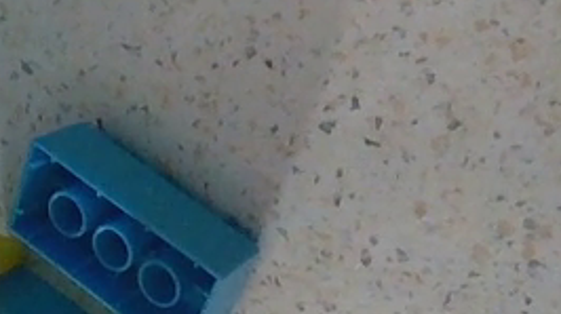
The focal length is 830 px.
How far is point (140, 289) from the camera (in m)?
0.210
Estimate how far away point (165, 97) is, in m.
0.221
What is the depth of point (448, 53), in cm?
18.1
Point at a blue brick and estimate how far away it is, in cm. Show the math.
Pixel: (161, 258)
Edges: (27, 162), (232, 311)
Span in the image = √((232 − 27)² + (311 − 162)²) = 253 px
Actual span ≈ 6.6 cm
Depth = focal length × actual span ÷ span in the image = 830 × 6.6 ÷ 253 = 21.7 cm
